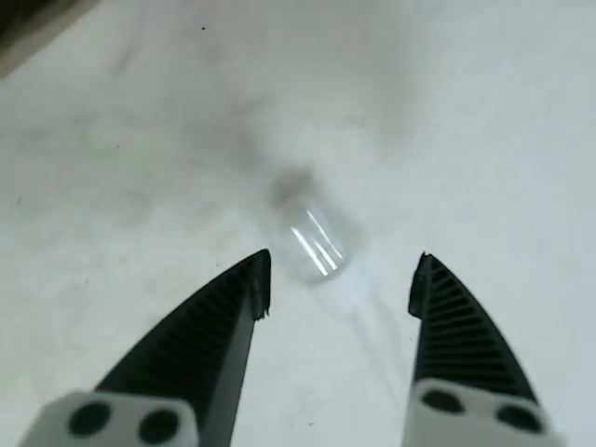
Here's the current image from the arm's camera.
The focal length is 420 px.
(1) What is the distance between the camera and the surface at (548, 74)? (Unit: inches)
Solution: Around 5.9 inches.
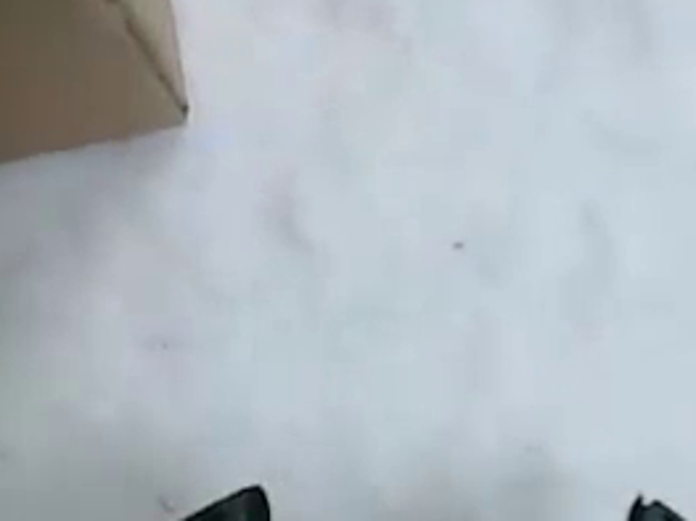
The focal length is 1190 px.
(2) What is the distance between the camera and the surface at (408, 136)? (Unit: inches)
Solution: Around 7.2 inches.
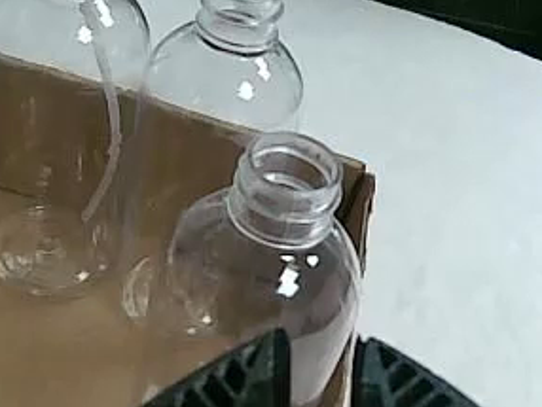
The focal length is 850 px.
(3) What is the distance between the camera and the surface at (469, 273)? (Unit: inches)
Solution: Around 12.2 inches.
